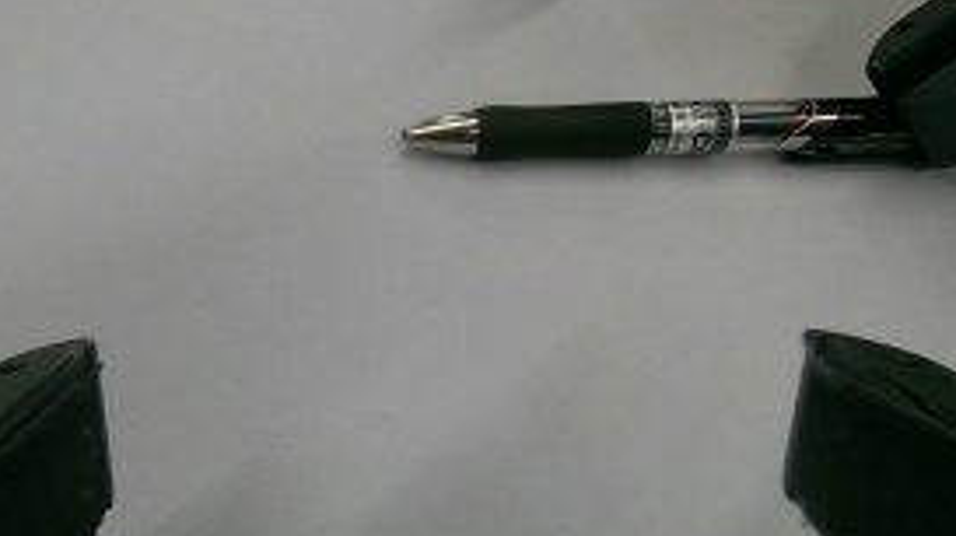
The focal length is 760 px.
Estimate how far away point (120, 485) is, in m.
0.127
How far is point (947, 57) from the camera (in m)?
0.169
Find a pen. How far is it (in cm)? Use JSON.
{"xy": [849, 127], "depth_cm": 17.2}
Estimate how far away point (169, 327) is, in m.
0.144
